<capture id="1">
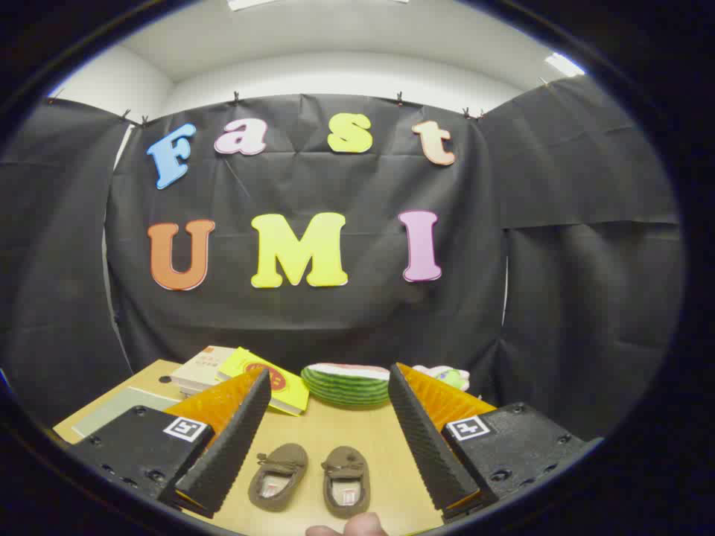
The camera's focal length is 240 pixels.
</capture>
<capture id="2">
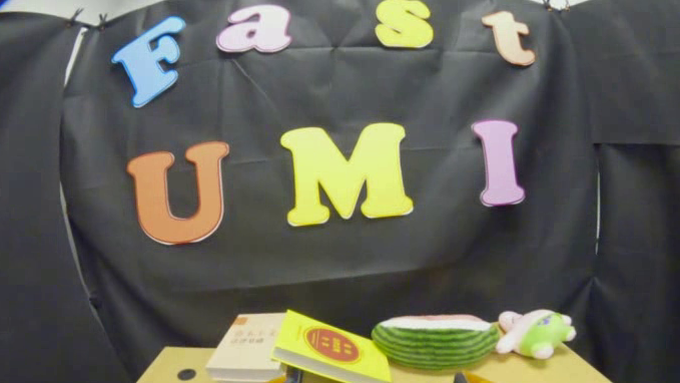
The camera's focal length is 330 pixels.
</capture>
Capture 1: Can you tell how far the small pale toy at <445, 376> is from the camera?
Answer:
Approx. 55.9 cm
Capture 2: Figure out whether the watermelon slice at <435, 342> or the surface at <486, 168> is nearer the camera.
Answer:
The watermelon slice at <435, 342>
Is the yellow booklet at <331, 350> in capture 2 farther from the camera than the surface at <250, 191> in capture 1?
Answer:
No
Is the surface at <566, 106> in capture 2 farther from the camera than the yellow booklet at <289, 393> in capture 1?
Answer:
Yes
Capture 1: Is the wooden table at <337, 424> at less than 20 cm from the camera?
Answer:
No
